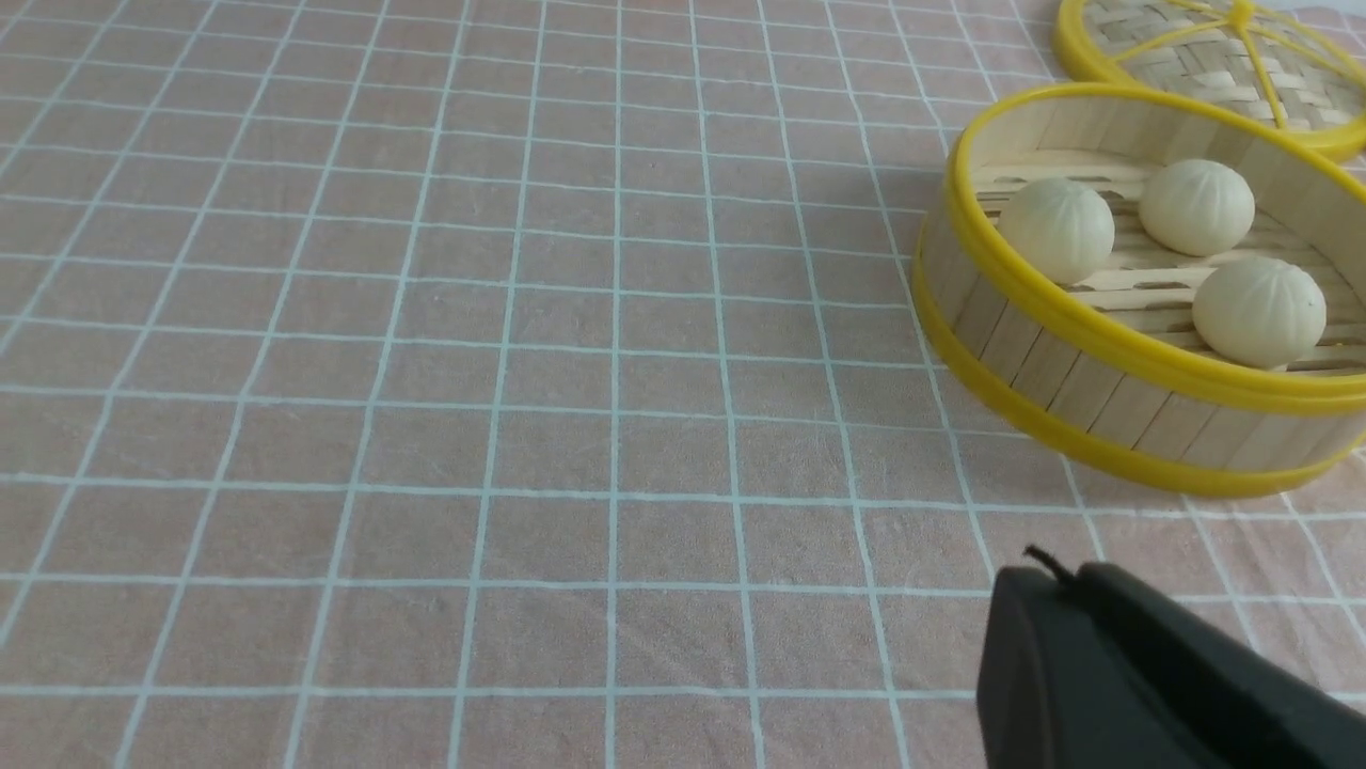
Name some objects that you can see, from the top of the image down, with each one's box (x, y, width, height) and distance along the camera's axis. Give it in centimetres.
1. woven bamboo steamer lid: [1053, 0, 313, 161]; 62.8 cm
2. round bamboo steamer basket: [911, 83, 455, 414]; 38.1 cm

